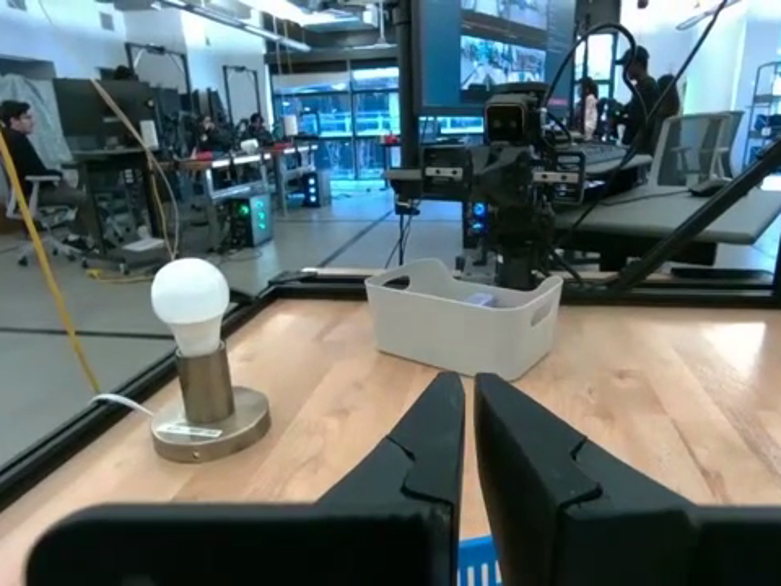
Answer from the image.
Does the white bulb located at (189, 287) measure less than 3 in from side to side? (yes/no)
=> Yes.
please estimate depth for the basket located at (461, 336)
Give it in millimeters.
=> 533 mm.
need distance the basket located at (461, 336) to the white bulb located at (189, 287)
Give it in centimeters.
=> 25.9 cm.
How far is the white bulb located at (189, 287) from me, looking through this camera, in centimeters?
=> 40.8 cm.
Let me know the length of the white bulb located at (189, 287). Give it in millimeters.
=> 79 mm.
